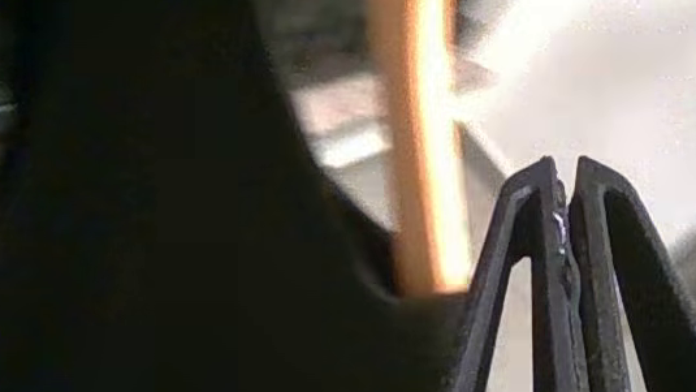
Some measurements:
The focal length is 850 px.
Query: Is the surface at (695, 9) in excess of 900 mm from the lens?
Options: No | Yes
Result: Yes
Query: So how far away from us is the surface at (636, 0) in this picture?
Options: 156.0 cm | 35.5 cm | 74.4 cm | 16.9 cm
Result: 156.0 cm
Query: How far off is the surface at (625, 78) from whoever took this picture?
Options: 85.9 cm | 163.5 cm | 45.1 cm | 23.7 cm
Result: 163.5 cm
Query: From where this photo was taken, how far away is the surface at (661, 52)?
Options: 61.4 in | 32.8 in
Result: 61.4 in
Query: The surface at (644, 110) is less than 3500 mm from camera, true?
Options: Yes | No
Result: Yes
